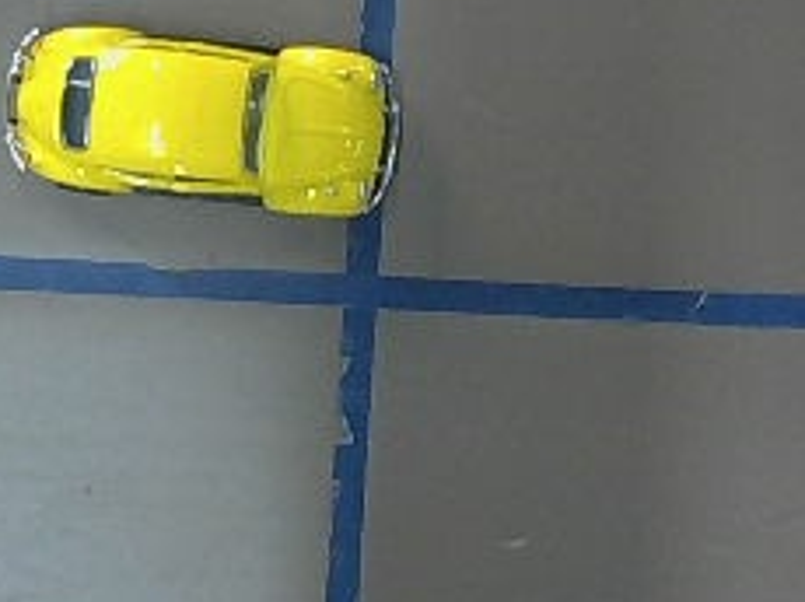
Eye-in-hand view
range to the yellow beetle car	44.4 centimeters
object width the yellow beetle car	4.1 centimeters
longest side of the yellow beetle car	11.2 centimeters
